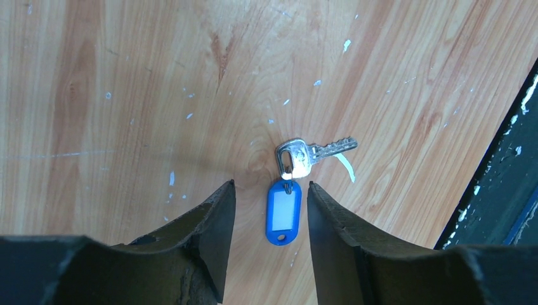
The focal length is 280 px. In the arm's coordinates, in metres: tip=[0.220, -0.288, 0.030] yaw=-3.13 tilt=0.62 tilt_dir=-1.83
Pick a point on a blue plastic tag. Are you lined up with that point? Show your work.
Blue plastic tag: pixel (283, 213)
Going straight down, the gripper lands at: (265, 173)
Gap right in the picture ≈ 0.013 m
Gap up in the picture ≈ -0.028 m
Picture right, in the arm's axes = (cos(yaw), sin(yaw)) = (cos(-3.13), sin(-3.13)) = (-1.000, -0.012)
Picture up, in the arm's axes = (-sin(yaw), cos(yaw)) = (0.012, -1.000)
Move = gap right × picture right + gap up × picture up = 0.013 × (-1.000, -0.012) + (-0.028) × (0.012, -1.000) = (-0.013, 0.028) m
Target = tip + move = (0.220, -0.288) + (-0.013, 0.028) = (0.207, -0.260) m
Length of the move = √((-0.013)² + 0.028²) = 0.031 m
Lined up (within 0.02 m)? 0.031 ≥ 0.02, so no
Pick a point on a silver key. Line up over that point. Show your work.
Silver key: pixel (309, 156)
Going straight down, the gripper lands at: (265, 173)
Gap right in the picture ≈ 0.028 m
Gap up in the picture ≈ 0.010 m
Picture right, in the arm's axes = (cos(yaw), sin(yaw)) = (cos(-3.13), sin(-3.13)) = (-1.000, -0.012)
Picture up, in the arm's axes = (-sin(yaw), cos(yaw)) = (0.012, -1.000)
Move = gap right × picture right + gap up × picture up = 0.028 × (-1.000, -0.012) + 0.010 × (0.012, -1.000) = (-0.028, -0.010) m
Target = tip + move = (0.220, -0.288) + (-0.028, -0.010) = (0.192, -0.298) m
Length of the move = √((-0.028)² + (-0.010)²) = 0.030 m
Already lined up (within 0.02 m)? 0.030 ≥ 0.02, so no
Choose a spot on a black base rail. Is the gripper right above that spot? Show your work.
Black base rail: pixel (507, 191)
Going straight down, the gripper lands at: (265, 173)
Gap right in the picture ≈ 0.203 m
Gap up in the picture ≈ -0.030 m
Picture right, in the arm's axes = (cos(yaw), sin(yaw)) = (cos(-3.13), sin(-3.13)) = (-1.000, -0.012)
Picture up, in the arm's axes = (-sin(yaw), cos(yaw)) = (0.012, -1.000)
Move = gap right × picture right + gap up × picture up = 0.203 × (-1.000, -0.012) + (-0.030) × (0.012, -1.000) = (-0.203, 0.028) m
Target = tip + move = (0.220, -0.288) + (-0.203, 0.028) = (0.017, -0.260) m
Length of the move = √((-0.203)² + 0.028²) = 0.205 m
Lined up (within 0.02 m)? 0.205 ≥ 0.02, so no
